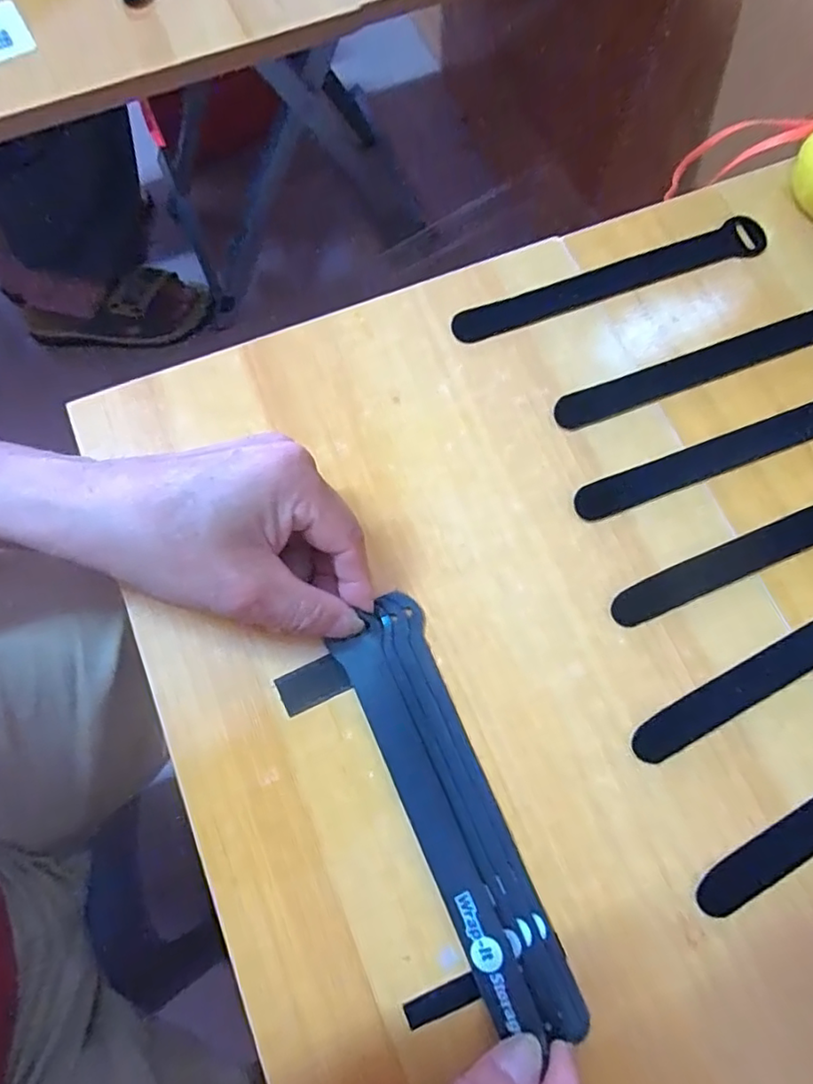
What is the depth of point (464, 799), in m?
0.260
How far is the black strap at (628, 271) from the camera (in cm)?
34.5
